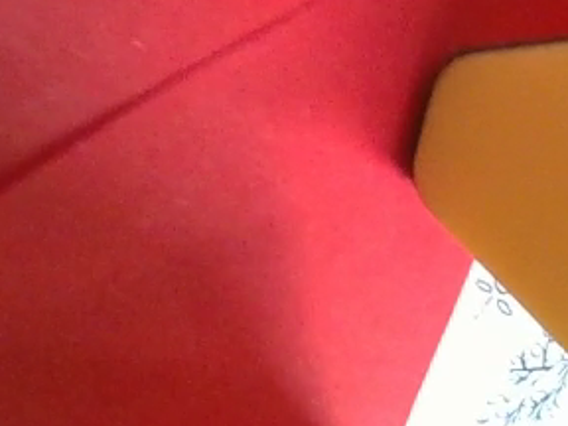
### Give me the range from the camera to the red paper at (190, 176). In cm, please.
Approximately 6.6 cm.

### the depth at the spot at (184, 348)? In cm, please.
Approximately 7.2 cm.

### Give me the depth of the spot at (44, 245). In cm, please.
Approximately 6.2 cm.

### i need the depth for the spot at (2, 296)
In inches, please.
Approximately 2.4 in.

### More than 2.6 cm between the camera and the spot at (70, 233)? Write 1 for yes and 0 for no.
1

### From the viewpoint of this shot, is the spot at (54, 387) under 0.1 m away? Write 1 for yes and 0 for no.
1

